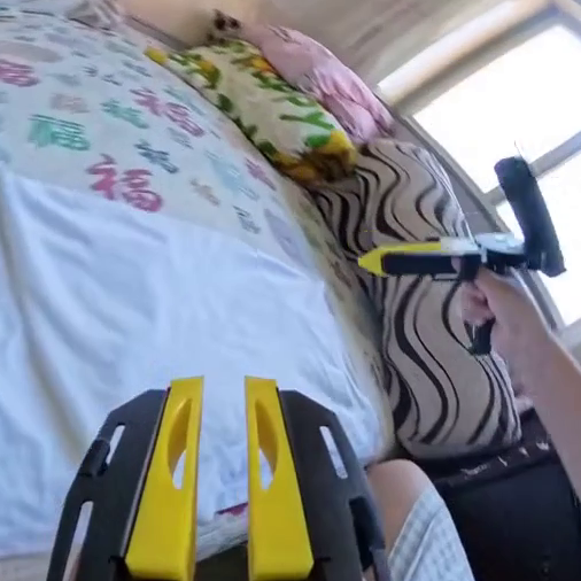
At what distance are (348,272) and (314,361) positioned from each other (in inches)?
26.19

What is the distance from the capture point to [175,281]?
383 mm

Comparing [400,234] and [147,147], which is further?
[400,234]

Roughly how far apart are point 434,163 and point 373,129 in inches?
16.78

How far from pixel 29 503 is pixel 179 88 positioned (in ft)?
4.224

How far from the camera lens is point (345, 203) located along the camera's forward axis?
1.301 meters

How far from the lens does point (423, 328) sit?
0.783m

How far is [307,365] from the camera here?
511mm

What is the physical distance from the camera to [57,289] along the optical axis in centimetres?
24.1

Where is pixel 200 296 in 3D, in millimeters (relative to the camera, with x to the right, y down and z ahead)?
(-116, 6, 410)

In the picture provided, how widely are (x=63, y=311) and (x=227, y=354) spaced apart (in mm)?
202

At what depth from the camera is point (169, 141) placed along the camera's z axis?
2.117 feet

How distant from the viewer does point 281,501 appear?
0.066 metres

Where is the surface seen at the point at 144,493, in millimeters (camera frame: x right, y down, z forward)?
(-35, 48, 61)

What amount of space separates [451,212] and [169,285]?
96.9 centimetres

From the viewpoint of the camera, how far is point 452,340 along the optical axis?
0.758 m

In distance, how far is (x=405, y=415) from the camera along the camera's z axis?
0.720 m

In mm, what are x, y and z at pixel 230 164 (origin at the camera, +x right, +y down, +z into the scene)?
(-149, -344, 847)

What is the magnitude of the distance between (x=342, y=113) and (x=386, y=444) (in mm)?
1323

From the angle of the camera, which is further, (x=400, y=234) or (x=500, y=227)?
(x=500, y=227)

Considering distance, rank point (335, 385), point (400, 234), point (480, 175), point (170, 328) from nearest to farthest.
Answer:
point (170, 328), point (335, 385), point (400, 234), point (480, 175)

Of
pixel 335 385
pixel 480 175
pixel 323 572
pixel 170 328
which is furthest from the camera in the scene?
pixel 480 175
